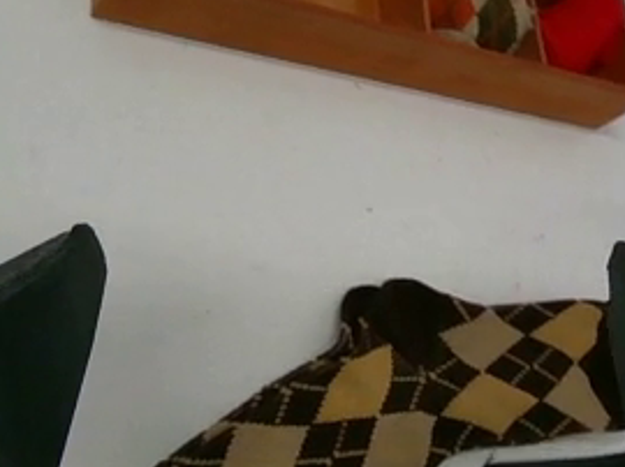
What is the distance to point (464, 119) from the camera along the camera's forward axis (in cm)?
54.7

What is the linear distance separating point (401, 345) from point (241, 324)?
8.4cm

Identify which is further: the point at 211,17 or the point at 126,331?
the point at 211,17

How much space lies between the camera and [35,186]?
16.14 inches

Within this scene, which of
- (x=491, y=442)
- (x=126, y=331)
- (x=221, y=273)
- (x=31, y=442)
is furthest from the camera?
(x=491, y=442)

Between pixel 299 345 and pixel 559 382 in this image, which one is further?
pixel 559 382

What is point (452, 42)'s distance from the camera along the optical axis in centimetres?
49.4

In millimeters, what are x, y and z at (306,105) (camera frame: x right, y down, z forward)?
(-3, -70, 494)

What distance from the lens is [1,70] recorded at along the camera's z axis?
0.42 meters

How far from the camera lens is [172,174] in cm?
44.3

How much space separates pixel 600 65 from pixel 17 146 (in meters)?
0.37

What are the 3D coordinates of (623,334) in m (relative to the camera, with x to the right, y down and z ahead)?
(0.049, 0.016, 0.140)

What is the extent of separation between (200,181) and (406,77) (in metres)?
0.15

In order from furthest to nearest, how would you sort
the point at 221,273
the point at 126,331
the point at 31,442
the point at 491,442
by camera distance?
the point at 491,442
the point at 221,273
the point at 126,331
the point at 31,442

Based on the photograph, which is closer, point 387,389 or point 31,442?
point 31,442

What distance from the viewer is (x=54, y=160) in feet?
1.37

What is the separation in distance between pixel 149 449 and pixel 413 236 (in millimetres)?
183

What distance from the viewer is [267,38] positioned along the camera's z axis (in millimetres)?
475

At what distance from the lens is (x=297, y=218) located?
469 mm

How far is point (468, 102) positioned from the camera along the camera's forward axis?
1.817ft

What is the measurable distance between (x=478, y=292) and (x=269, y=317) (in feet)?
0.43

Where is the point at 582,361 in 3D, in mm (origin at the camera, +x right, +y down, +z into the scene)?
(153, 73, 511)

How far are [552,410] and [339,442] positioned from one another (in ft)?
0.43
